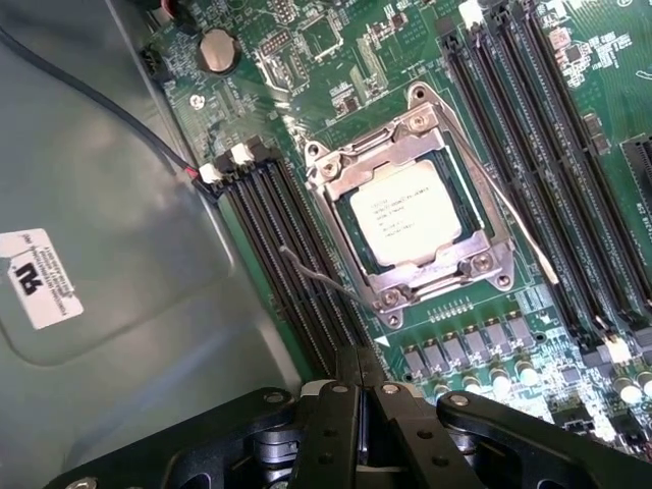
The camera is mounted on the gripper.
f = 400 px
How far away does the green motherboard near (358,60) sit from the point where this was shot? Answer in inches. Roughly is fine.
Looks like 7 in.

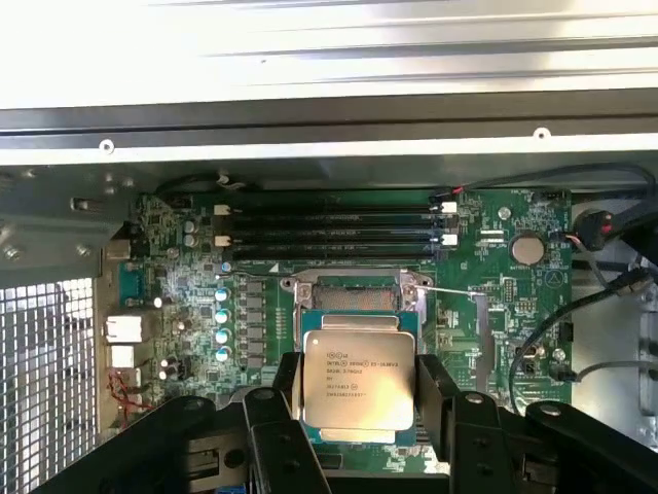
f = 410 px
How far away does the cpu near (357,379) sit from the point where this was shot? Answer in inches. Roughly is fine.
Looks like 6 in.

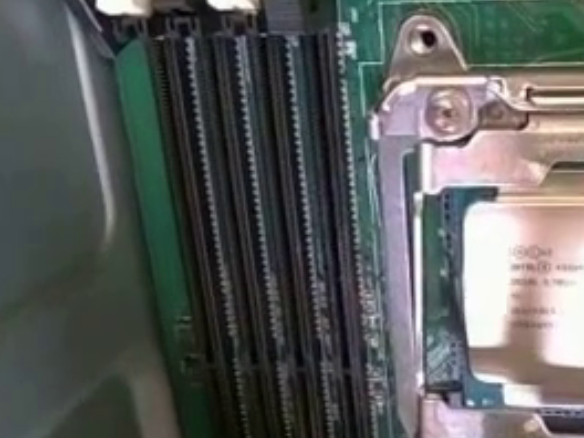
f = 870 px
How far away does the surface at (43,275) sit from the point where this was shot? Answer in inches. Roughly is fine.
Looks like 7 in.

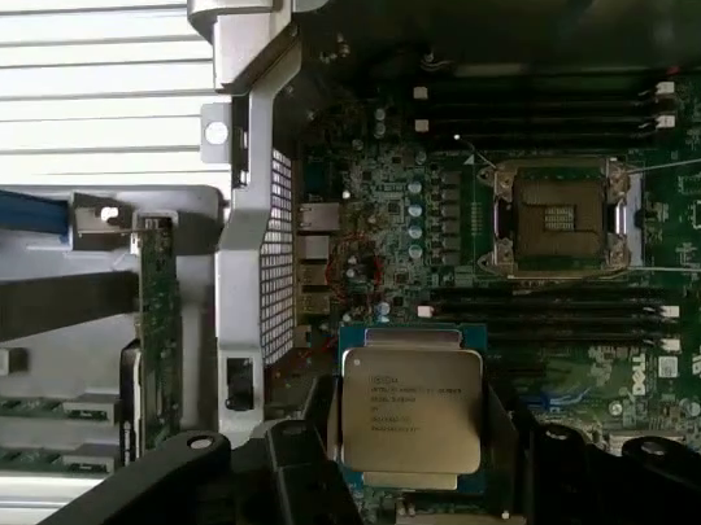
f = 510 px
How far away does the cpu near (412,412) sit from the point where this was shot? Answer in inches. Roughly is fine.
Looks like 5 in.

